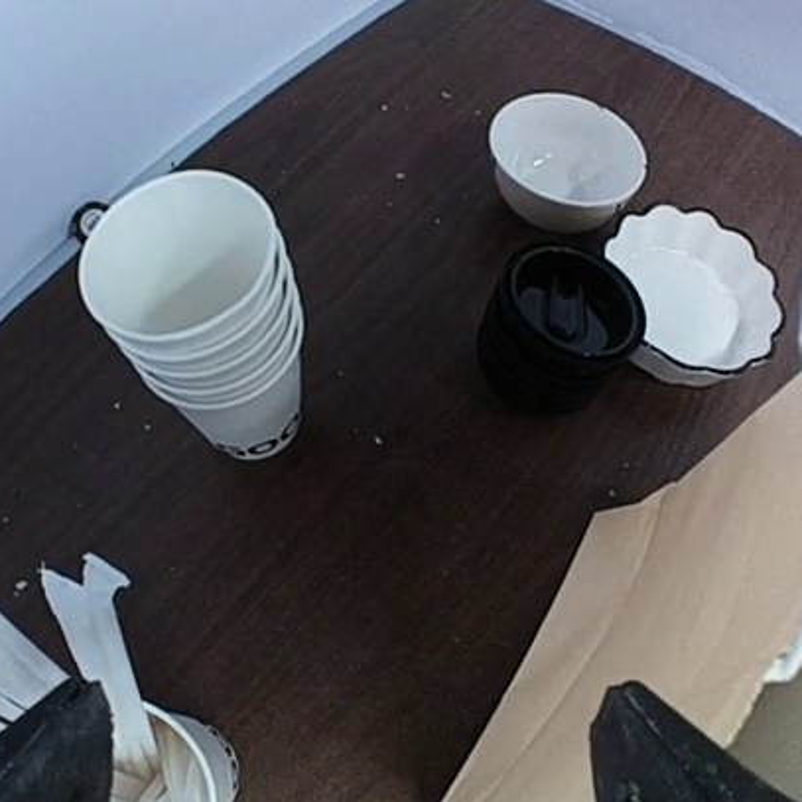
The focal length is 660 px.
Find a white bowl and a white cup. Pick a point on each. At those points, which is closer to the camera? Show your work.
White bowl: at (572, 164), depth ~ 48.2 cm
White cup: at (178, 263), depth ~ 30.5 cm
Comparison: 30.5 < 48.2
Closer: white cup
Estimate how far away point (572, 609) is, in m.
0.35
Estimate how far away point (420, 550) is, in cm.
38.2
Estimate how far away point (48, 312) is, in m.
0.47
